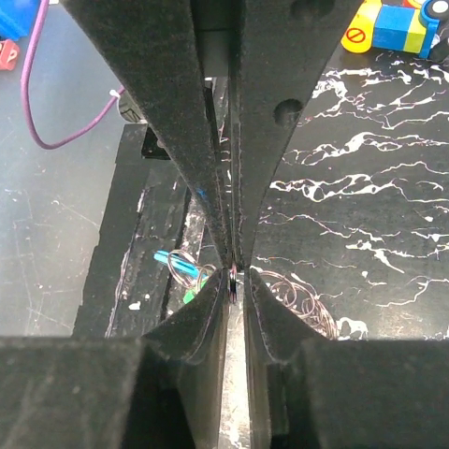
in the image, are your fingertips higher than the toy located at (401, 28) no
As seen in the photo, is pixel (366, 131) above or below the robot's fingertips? above
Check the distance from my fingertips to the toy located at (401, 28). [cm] 41.0 cm
